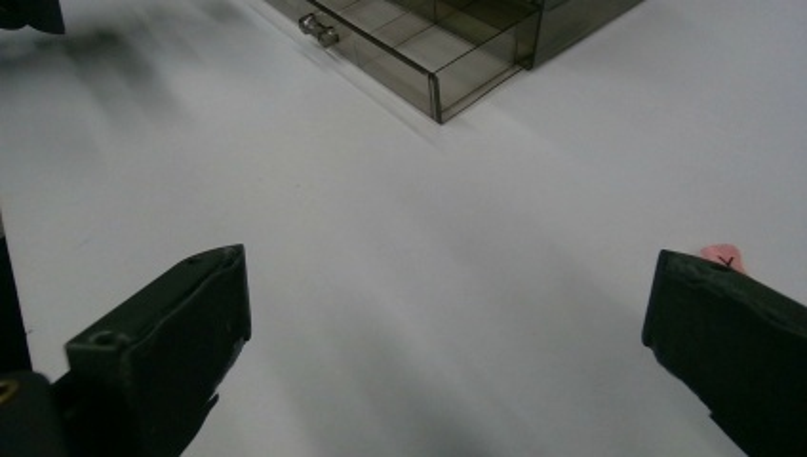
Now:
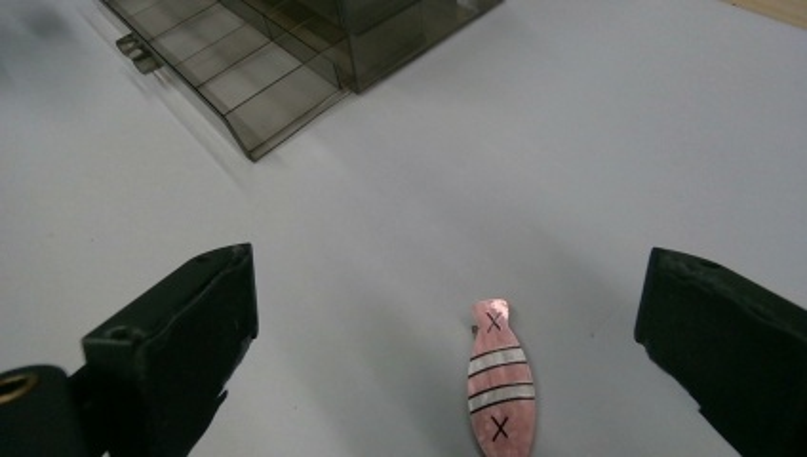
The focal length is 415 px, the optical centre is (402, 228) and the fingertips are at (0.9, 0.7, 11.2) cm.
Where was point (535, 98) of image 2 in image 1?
[707, 78]
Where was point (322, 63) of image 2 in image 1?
[502, 40]
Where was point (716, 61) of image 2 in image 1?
out of view
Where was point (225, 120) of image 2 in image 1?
[434, 78]
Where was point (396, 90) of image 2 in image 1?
[565, 68]
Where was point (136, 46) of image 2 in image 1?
[315, 23]
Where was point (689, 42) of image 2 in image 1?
out of view
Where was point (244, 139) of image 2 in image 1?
[440, 101]
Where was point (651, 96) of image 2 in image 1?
out of view
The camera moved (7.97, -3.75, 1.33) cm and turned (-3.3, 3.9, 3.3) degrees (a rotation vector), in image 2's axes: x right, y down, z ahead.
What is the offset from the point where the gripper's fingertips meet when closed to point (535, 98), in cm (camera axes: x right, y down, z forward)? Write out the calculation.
Same point in image 1: (707, 78)
Lens distortion: small
Without the rotation = (707, 78) rotated by (3.3, -3.9, -3.3) degrees = (663, 42)
Parallax in x = 663 - 535 = 128 px
Pixels from centre = 663 - 402 = 261 px
Depth = (focal length * move right - pixels from centre * move ahead) / parallax = (415 * 7.97 - 261 * 1.33) / 128 = (3307.55 - 347.13) / 128 = 2960.42 / 128 = 23.1 cm
Right of the camera = (x - centre x) * depth / focal length = (535 - 402) * 23.1 / 415 = 7.4 cm
Down from the camera = (y - centre y) * depth / focal length = (98 - 228) * 23.1 / 415 = -7.2 cm
Offset = (right, down, depth) - fingertips = (7.4, -7.2, 23.1) - (0.9, 0.7, 11.2) = (6.5, -7.9, 11.9) cm
Would closing now pinch that exact spot? no
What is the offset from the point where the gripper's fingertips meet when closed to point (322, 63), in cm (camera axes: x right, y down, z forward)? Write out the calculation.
Same point in image 1: (502, 40)
Lens distortion: small
Without the rotation = (502, 40) rotated by (3.3, -3.9, -3.3) degrees = (463, 8)
Parallax in x = 463 - 322 = 141 px
Pixels from centre = 463 - 402 = 61 px
Depth = (focal length * move right - pixels from centre * move ahead) / parallax = (415 * 7.97 - 61 * 1.33) / 141 = (3307.55 - 81.13) / 141 = 3226.42 / 141 = 22.9 cm
Right of the camera = (x - centre x) * depth / focal length = (322 - 402) * 22.9 / 415 = -4.4 cm
Down from the camera = (y - centre y) * depth / focal length = (63 - 228) * 22.9 / 415 = -9.1 cm
Offset = (right, down, depth) - fingertips = (-4.4, -9.1, 22.9) - (0.9, 0.7, 11.2) = (-5.3, -9.8, 11.7) cm
Would closing now pinch that exact spot? no
